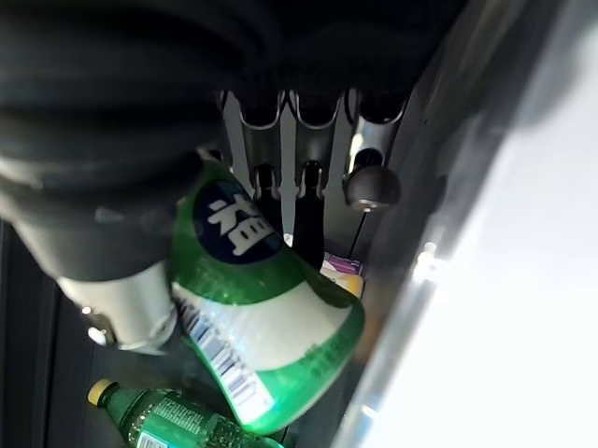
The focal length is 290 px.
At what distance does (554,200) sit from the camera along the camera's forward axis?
0.084m

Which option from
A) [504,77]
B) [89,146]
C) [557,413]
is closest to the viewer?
[89,146]

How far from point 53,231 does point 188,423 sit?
0.291m

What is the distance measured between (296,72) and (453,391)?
114mm

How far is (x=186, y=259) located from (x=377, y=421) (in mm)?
118

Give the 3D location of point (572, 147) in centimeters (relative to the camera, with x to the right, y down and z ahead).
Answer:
(8.0, -2.5, 8.2)

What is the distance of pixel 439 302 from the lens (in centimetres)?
11.9

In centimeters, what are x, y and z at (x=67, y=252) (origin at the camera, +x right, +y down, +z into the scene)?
(-4.6, 0.3, 6.3)

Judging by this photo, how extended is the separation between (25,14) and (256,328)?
7.5 centimetres

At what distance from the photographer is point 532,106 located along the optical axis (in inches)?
3.76

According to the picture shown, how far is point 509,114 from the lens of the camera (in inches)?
4.15

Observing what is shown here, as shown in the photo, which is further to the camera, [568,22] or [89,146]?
[568,22]

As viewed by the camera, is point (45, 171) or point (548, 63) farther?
point (548, 63)

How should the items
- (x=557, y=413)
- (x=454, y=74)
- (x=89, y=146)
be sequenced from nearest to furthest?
(x=89, y=146) → (x=557, y=413) → (x=454, y=74)

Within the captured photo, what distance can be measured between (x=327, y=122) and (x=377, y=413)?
0.132 metres

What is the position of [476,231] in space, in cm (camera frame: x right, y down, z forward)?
(7.0, -0.3, 10.9)

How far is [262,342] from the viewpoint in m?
0.081

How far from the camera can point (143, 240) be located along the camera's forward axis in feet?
0.222

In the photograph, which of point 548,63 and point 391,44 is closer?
point 391,44

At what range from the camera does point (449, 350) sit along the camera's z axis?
0.359ft

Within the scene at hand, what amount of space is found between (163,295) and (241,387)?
3.3cm

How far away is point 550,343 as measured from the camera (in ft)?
0.261

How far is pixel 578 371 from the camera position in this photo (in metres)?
0.073
